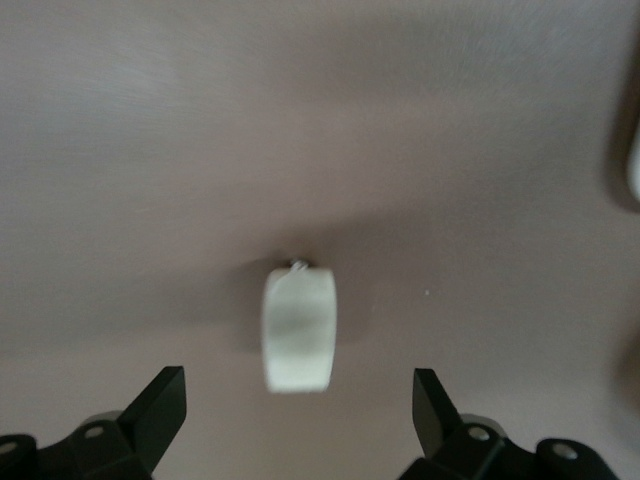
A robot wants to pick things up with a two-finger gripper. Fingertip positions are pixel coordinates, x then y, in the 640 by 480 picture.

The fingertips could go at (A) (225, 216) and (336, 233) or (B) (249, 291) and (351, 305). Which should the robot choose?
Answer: B

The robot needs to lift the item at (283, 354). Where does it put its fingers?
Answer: [[248, 312], [351, 311]]

